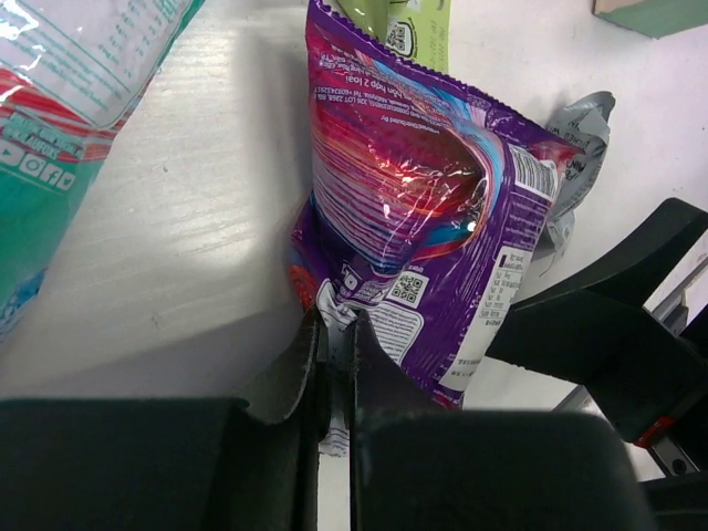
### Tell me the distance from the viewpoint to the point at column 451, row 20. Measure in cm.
about 18.0 cm

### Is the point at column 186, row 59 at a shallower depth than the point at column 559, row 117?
yes

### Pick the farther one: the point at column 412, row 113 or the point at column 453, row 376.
the point at column 453, row 376

